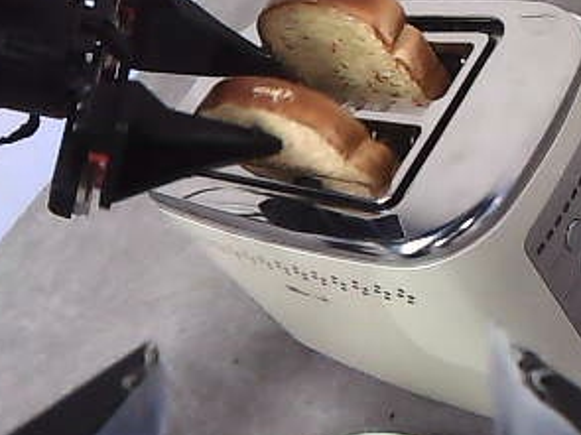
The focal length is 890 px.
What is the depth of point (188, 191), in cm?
47.3
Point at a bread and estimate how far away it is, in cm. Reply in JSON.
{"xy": [327, 146], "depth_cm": 39.5}
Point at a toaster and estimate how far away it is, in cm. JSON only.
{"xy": [520, 221], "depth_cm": 36.5}
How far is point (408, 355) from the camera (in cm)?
46.5
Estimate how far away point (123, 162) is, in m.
0.375
